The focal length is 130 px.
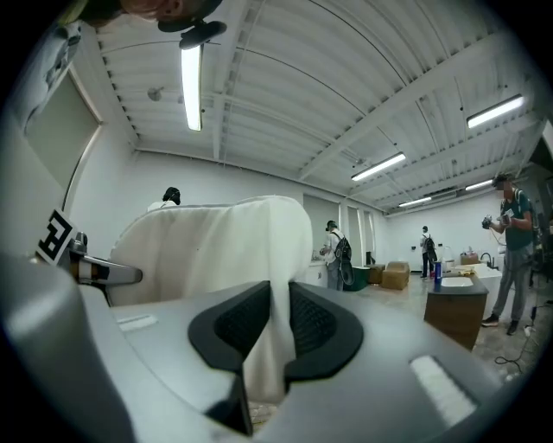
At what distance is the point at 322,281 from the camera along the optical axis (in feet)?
8.095

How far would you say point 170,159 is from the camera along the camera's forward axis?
2.041 m

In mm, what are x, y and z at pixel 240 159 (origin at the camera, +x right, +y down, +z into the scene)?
(-849, -1213, 2492)

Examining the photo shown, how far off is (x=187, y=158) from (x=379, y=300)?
4.836 metres

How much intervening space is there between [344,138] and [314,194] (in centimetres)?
178.4

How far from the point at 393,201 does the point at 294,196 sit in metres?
3.559

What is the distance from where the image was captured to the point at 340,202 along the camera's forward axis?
3.887 meters

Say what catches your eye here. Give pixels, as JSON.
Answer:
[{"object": "cushion", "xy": [217, 247]}]

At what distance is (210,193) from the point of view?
2.314 meters

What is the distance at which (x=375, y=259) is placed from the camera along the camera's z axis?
3984mm

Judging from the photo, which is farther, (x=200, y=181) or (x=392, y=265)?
(x=392, y=265)

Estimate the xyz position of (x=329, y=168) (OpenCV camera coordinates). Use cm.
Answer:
(109.3, -114.5, 277.6)

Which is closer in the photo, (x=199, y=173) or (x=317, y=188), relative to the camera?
(x=199, y=173)

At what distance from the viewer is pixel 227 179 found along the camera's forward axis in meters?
2.502

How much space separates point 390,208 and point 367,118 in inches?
173.57

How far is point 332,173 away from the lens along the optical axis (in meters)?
2.964

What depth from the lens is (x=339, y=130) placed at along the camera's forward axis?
172.3 centimetres

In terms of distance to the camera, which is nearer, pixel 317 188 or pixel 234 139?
pixel 234 139
